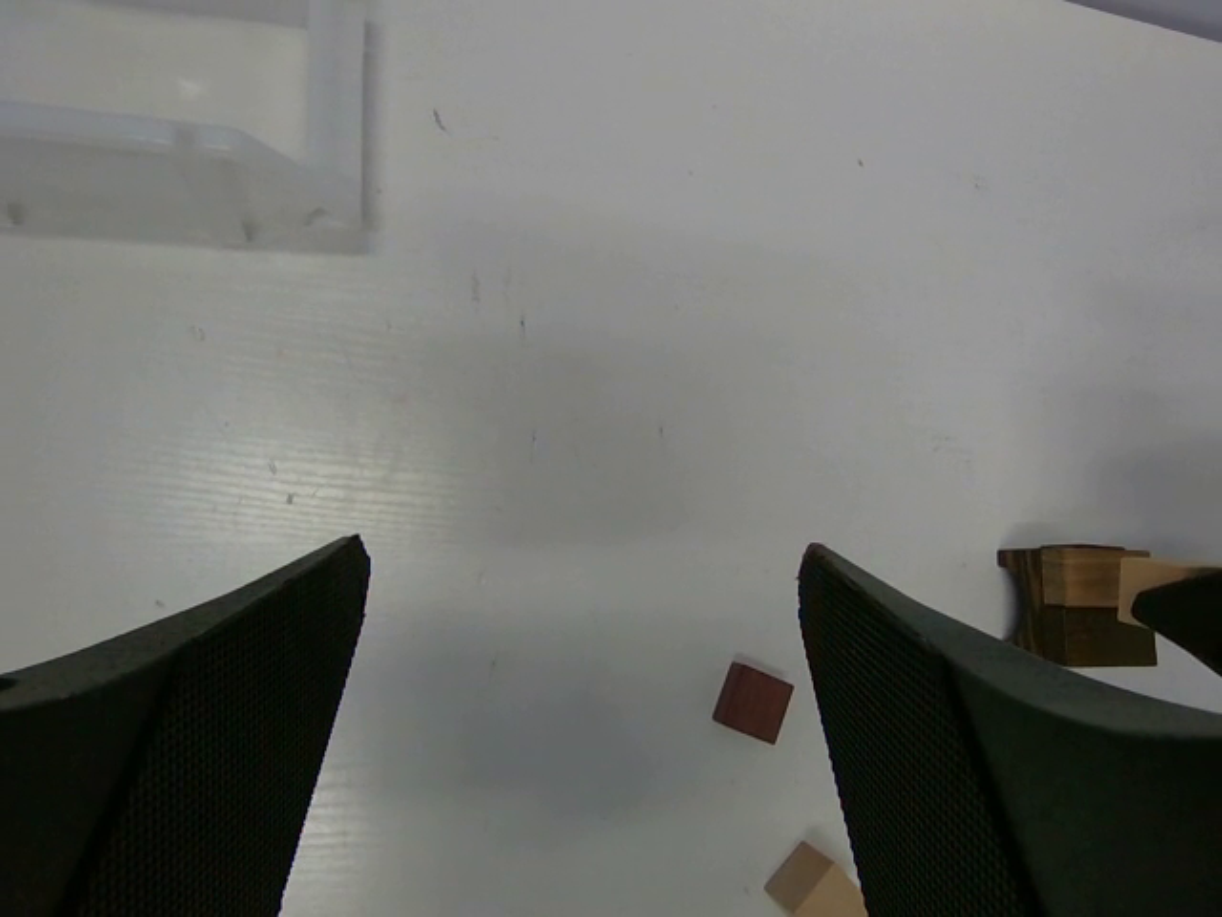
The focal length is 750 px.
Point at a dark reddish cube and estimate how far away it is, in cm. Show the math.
Location: (755, 702)
Edge pixels: (722, 689), (784, 713)
Apparent size = √((784 − 722)² + (713 − 689)²) = 66 px
Actual size ≈ 3.2 cm
Depth = focal length × actual size ÷ apparent size = 750 × 3.2 ÷ 66 = 36.4 cm
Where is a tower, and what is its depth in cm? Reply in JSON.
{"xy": [1074, 602], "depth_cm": 37.3}
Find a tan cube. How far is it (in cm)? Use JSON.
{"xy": [812, 881], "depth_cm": 33.6}
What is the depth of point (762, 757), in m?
0.364
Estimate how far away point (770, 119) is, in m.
0.416
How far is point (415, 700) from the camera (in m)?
0.326
